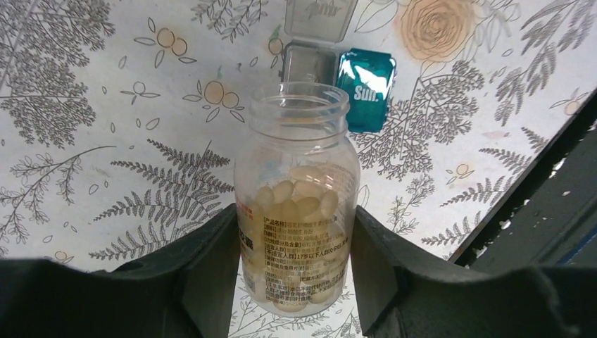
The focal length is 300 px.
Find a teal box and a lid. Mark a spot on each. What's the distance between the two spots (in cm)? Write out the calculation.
Teal box: pixel (367, 67), depth ≈ 14.8 cm
Lid: pixel (317, 17), depth ≈ 16.1 cm
Offset in the image plane ≈ 3.9 cm
Depth offset = 16.1 - 14.8 = 1.3 cm
Total distance = sqrt(offset in the image plane^2 + depth offset^2) = sqrt(3.9^2 + 1.3^2) = 4.1 cm
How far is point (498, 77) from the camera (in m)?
0.18
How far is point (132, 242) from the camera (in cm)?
20.3
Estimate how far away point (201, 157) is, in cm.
18.5
